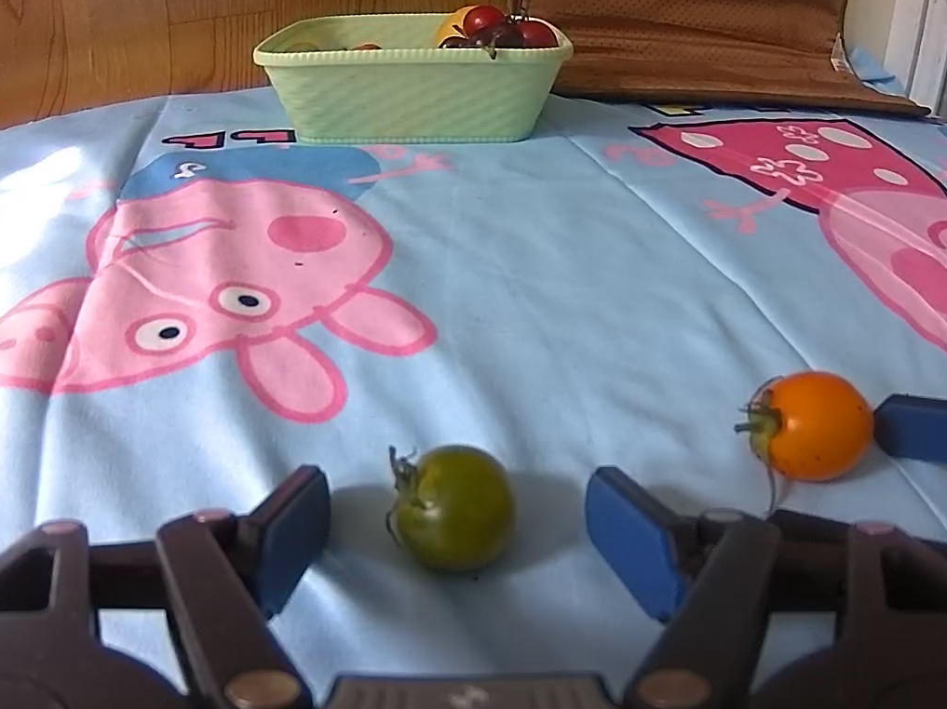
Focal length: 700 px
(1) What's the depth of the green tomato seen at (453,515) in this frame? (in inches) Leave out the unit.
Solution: 5.5
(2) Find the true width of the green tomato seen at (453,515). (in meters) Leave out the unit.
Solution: 0.026
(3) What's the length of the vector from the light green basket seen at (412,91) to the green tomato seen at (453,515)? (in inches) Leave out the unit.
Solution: 10.1
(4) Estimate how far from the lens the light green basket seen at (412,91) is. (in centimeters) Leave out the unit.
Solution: 34.1
